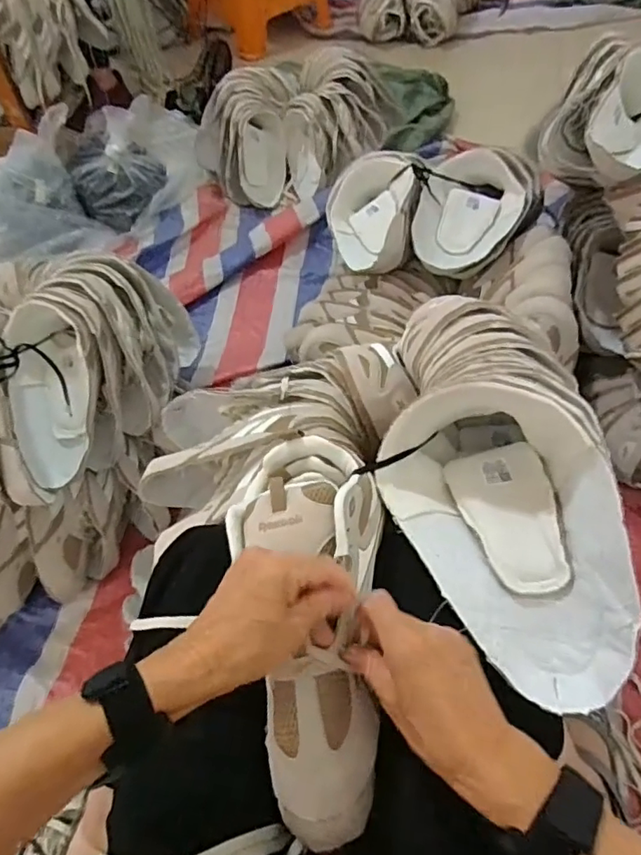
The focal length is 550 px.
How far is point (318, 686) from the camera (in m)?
0.370
